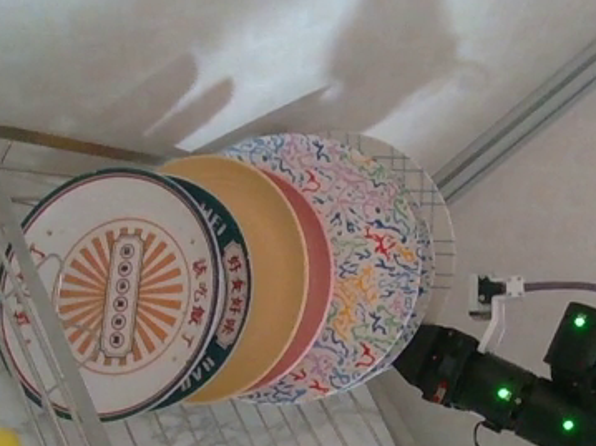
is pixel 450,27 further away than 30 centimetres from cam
yes

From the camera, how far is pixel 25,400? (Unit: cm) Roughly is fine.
Somewhere near 46 centimetres.

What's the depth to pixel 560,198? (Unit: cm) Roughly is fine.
76 centimetres from the camera.

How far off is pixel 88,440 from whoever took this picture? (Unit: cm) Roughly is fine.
About 38 centimetres.

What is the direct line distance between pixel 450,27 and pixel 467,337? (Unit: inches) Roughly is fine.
approx 12 inches

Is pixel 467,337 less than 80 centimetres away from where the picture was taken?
yes

